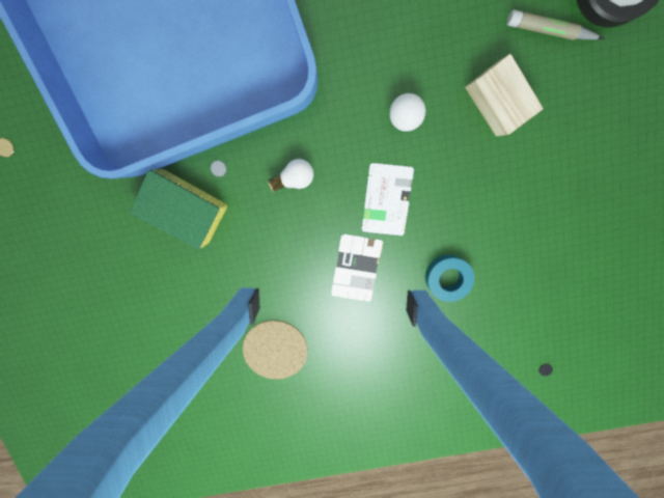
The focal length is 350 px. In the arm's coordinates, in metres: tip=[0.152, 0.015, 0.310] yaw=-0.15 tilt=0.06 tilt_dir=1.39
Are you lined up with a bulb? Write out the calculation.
Bulb: at (293, 175)
Where the gripper would land: (333, 212)
Gap right in the image ≈ -0.047 m
Gap up in the image ≈ 0.046 m
Image right, in the arm's axes = (cos(yaw), sin(yaw)) = (cos(-0.15), sin(-0.15)) = (0.989, -0.149)
Image up, in the arm's axes = (-sin(yaw), cos(yaw)) = (0.149, 0.989)
Move = gap right × image right + gap up × image up = -0.047 × (0.989, -0.149) + 0.046 × (0.149, 0.989) = (-0.040, 0.052) m
Target = tip + move = (0.152, 0.015) + (-0.040, 0.052) = (0.112, 0.067) m
Distance to move = √((-0.040)² + 0.052²) = 0.066 m
Lined up (within 0.02 m)? 0.066 ≥ 0.02, so no
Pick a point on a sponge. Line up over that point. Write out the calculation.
Sponge: at (177, 208)
Where the gripper would land: (333, 212)
Gap right in the image ≈ -0.185 m
Gap up in the image ≈ 0.007 m
Image right, in the arm's axes = (cos(yaw), sin(yaw)) = (cos(-0.15), sin(-0.15)) = (0.989, -0.149)
Image up, in the arm's axes = (-sin(yaw), cos(yaw)) = (0.149, 0.989)
Move = gap right × image right + gap up × image up = -0.185 × (0.989, -0.149) + 0.007 × (0.149, 0.989) = (-0.182, 0.034) m
Target = tip + move = (0.152, 0.015) + (-0.182, 0.034) = (-0.030, 0.049) m
Distance to move = √((-0.182)² + 0.034²) = 0.185 m
Lined up to begin with (within 0.02 m)? 0.185 ≥ 0.02, so no
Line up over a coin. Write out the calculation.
Coin: at (218, 168)
Where the gripper would land: (333, 212)
Gap right in the image ≈ -0.145 m
Gap up in the image ≈ 0.053 m
Image right, in the arm's axes = (cos(yaw), sin(yaw)) = (cos(-0.15), sin(-0.15)) = (0.989, -0.149)
Image up, in the arm's axes = (-sin(yaw), cos(yaw)) = (0.149, 0.989)
Move = gap right × image right + gap up × image up = -0.145 × (0.989, -0.149) + 0.053 × (0.149, 0.989) = (-0.136, 0.074) m
Target = tip + move = (0.152, 0.015) + (-0.136, 0.074) = (0.016, 0.089) m
Distance to move = √((-0.136)² + 0.074²) = 0.155 m
Lined up to begin with (within 0.02 m)? 0.155 ≥ 0.02, so no
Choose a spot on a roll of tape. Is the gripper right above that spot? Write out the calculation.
Roll of tape: at (454, 288)
Where the gripper would land: (333, 212)
Gap right in the image ≈ 0.161 m
Gap up in the image ≈ -0.097 m
Image right, in the arm's axes = (cos(yaw), sin(yaw)) = (cos(-0.15), sin(-0.15)) = (0.989, -0.149)
Image up, in the arm's axes = (-sin(yaw), cos(yaw)) = (0.149, 0.989)
Move = gap right × image right + gap up × image up = 0.161 × (0.989, -0.149) + (-0.097) × (0.149, 0.989) = (0.145, -0.120) m
Target = tip + move = (0.152, 0.015) + (0.145, -0.120) = (0.297, -0.105) m
Distance to move = √(0.145² + (-0.120)²) = 0.188 m
Lined up (within 0.02 m)? 0.188 ≥ 0.02, so no
